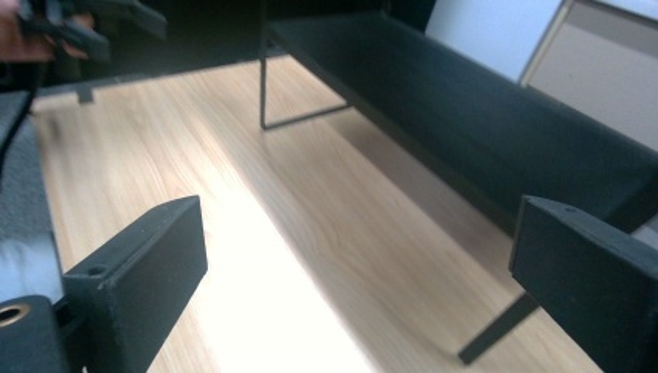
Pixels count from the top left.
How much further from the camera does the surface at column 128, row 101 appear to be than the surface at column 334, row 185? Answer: 10.9 centimetres
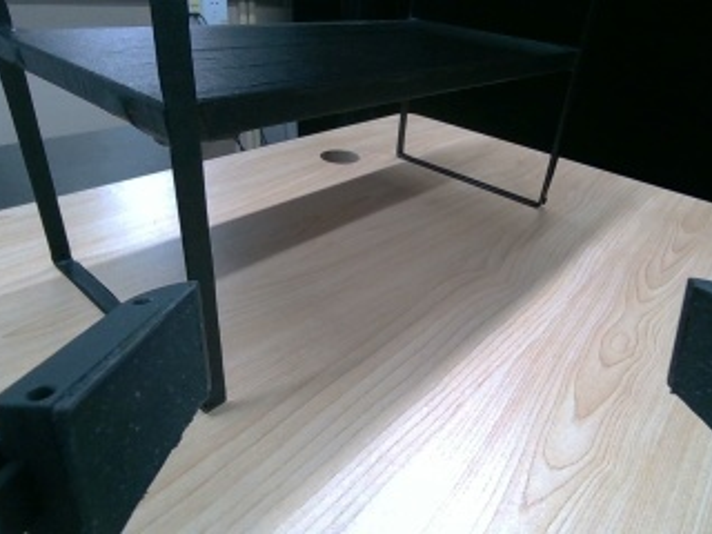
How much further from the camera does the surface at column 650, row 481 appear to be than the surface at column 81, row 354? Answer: 22.6 centimetres
